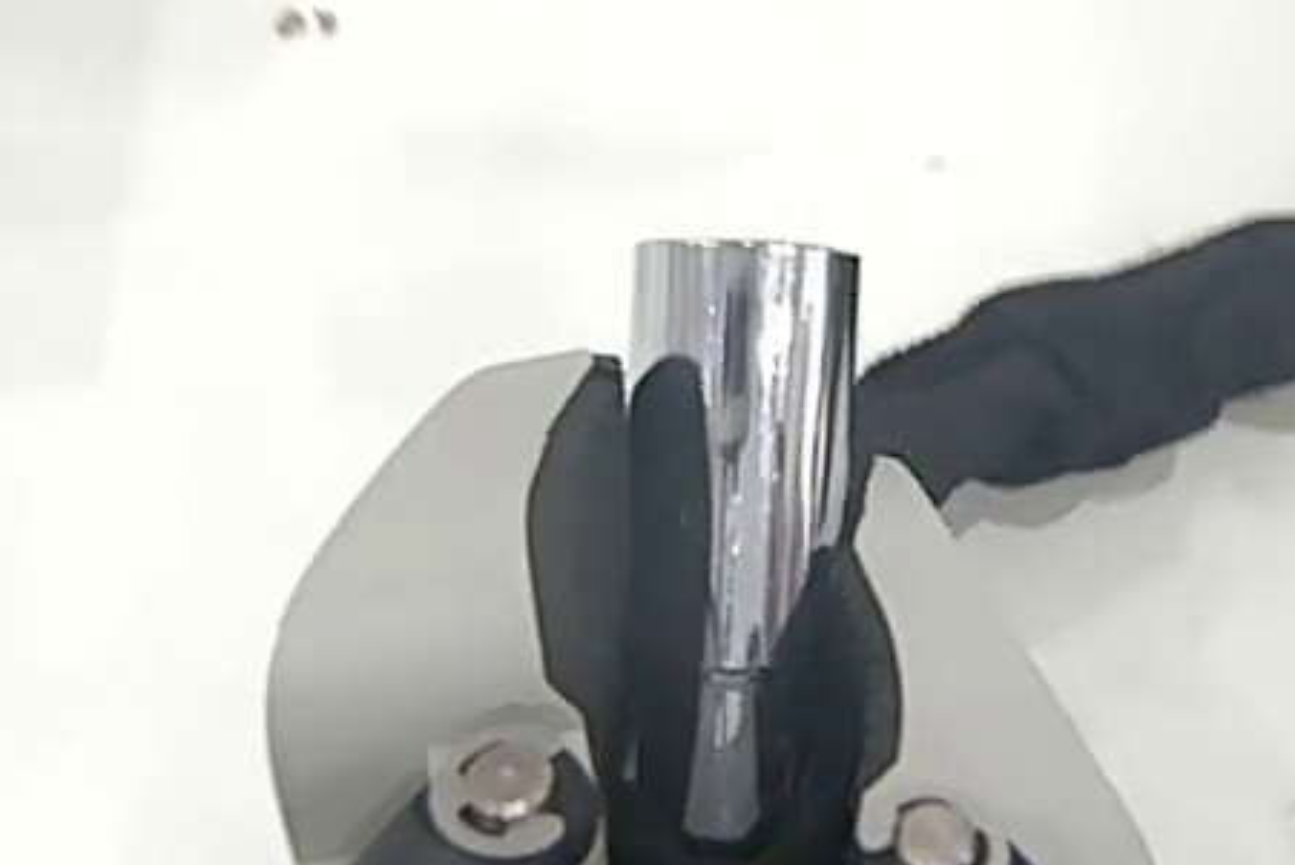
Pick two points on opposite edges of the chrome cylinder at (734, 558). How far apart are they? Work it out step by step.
Physical size: about 4.7 cm
Opposite edges: (723, 840), (747, 240)
Size in the image = sqrt((747 - 723)^2 + (840 - 240)^2) = 600 px
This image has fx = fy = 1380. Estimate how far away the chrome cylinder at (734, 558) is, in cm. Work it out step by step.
Distance = focal length * physical size / size in the image = 1380 * 4.7 / 600 = 10.8 cm
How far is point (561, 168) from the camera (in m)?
0.19
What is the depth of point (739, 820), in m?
0.10
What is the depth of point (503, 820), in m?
0.08
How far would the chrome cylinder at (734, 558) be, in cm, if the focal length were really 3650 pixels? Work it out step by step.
Distance = focal length * physical size / size in the image = 3650 * 4.7 / 600 = 28.6 cm
